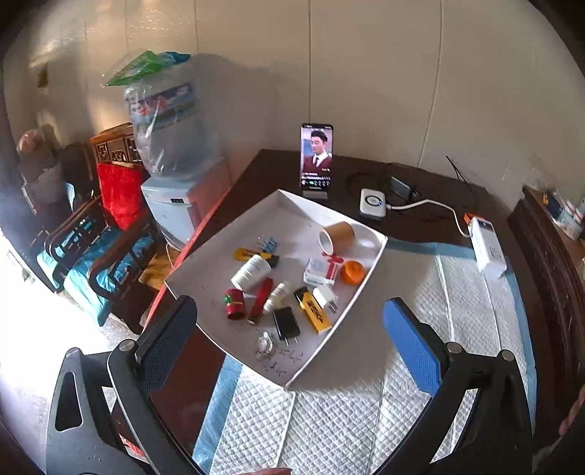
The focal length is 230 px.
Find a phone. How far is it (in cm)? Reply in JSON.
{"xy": [315, 136], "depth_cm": 48.1}
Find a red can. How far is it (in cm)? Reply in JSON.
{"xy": [234, 296], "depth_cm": 31.7}
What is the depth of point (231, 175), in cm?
89.2
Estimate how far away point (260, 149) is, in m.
0.78
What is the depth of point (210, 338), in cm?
26.1
